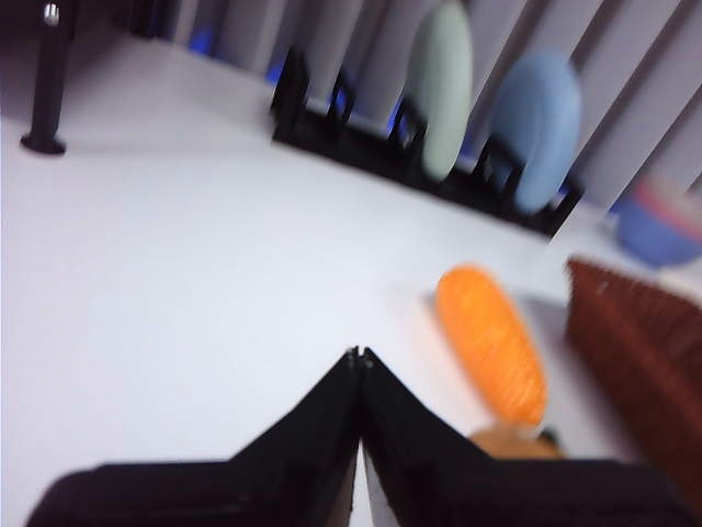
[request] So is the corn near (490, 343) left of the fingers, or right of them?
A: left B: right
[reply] B
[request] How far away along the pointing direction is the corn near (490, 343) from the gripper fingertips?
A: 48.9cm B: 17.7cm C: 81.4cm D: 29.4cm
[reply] B
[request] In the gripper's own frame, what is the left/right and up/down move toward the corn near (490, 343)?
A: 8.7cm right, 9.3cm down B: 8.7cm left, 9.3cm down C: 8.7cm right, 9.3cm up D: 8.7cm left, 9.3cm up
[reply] A
